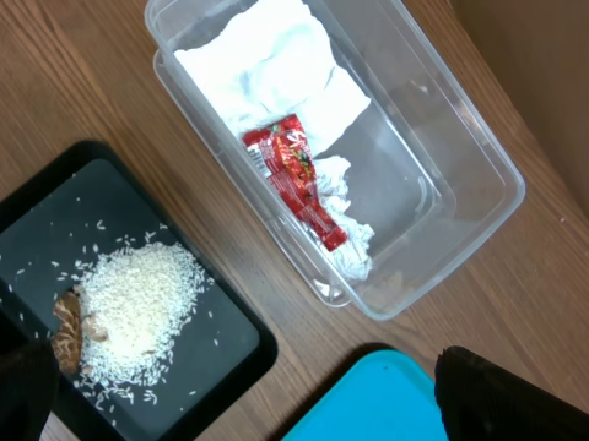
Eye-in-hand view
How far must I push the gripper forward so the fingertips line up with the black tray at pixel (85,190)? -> 28.7 cm
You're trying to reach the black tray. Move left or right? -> left
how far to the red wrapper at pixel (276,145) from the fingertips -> 30.2 cm
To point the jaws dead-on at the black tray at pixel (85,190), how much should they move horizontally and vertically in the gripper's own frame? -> left by 15.9 cm and down by 6.9 cm
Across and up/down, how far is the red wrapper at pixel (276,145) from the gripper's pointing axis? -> right by 2.5 cm and down by 2.8 cm
